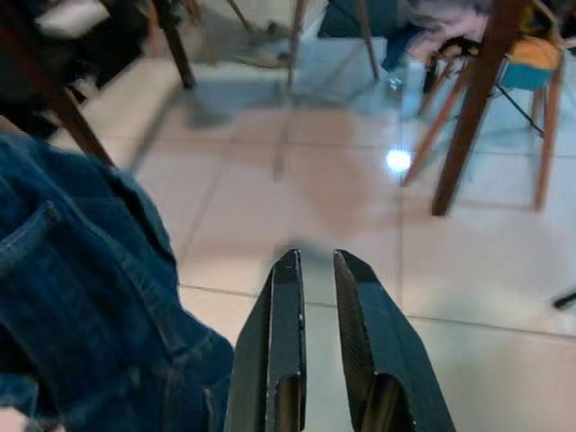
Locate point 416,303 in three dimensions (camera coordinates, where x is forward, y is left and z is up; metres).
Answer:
(0.801, -0.284, -0.202)

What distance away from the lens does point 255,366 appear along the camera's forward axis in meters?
0.069

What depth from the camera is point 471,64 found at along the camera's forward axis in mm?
705

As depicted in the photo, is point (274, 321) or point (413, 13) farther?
point (413, 13)

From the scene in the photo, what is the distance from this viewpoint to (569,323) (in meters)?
0.749

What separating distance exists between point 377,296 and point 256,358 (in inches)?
1.23

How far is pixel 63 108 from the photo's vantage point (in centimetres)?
91.3

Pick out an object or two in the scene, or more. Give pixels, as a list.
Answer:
- jeans (81,296)

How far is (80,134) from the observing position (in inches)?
38.43

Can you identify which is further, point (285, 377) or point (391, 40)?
point (391, 40)

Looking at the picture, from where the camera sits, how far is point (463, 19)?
64.9cm

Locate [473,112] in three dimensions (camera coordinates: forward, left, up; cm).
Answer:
(69.1, -35.7, 19.5)

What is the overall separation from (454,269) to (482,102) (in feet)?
1.235

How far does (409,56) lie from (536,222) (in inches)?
19.99

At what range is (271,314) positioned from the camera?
0.254 feet

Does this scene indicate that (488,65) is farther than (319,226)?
No

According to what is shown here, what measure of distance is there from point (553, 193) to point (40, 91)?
1302 mm

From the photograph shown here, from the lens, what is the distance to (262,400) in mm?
63
